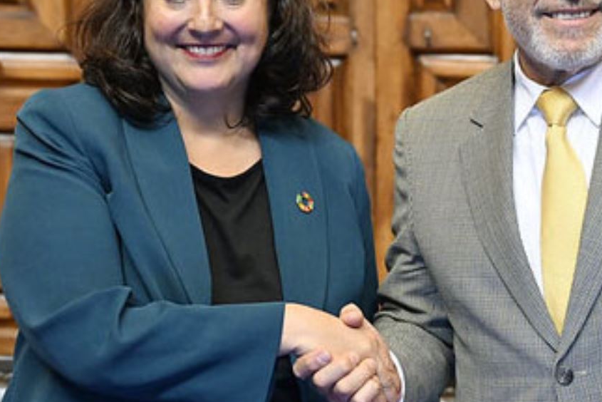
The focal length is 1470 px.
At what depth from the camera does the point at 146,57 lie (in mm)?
2021

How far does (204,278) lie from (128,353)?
16cm

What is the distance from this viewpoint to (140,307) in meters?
1.79

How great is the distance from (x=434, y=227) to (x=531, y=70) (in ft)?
0.82

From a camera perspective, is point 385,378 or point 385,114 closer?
point 385,378

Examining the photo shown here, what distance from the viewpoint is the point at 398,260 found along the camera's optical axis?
207cm

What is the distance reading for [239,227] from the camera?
1.93m

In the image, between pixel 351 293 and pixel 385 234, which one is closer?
pixel 351 293

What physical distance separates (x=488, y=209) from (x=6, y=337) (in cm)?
216

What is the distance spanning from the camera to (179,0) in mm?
1974

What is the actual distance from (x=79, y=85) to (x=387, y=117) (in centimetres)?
181

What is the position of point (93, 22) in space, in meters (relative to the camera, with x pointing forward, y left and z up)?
(2.04, 0.28, 0.24)

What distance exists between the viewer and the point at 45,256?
182cm

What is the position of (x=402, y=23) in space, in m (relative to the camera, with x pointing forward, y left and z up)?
(3.70, -0.26, 0.45)

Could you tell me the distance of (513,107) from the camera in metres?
1.98

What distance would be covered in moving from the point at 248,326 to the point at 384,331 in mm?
308

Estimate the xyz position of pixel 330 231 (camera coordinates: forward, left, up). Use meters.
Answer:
(1.98, -0.04, -0.04)

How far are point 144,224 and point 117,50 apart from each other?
0.28m

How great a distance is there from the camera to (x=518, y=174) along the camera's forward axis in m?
1.92

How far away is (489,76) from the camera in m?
2.06
